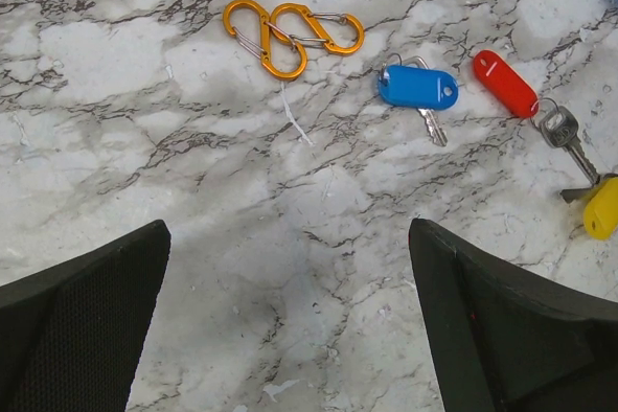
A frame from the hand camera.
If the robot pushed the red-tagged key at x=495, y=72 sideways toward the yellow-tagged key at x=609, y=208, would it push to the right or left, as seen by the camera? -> Right
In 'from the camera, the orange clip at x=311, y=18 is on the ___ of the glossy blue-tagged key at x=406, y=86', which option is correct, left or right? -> Left
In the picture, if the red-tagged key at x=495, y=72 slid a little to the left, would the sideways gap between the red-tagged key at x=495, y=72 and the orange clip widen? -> No
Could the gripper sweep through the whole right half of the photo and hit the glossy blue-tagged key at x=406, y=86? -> Yes
